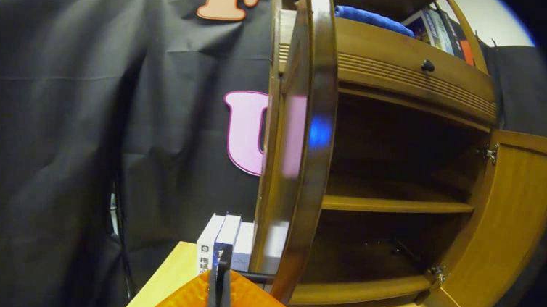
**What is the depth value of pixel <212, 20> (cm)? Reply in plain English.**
That's 56.2 centimeters.

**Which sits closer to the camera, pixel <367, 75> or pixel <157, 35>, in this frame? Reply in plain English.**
Pixel <367, 75>, by the look of it.

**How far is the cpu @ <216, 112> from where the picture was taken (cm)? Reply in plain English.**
I don't see any cpu in this image.

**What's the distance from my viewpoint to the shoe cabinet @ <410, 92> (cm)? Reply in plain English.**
About 32.1 centimeters from the camera.

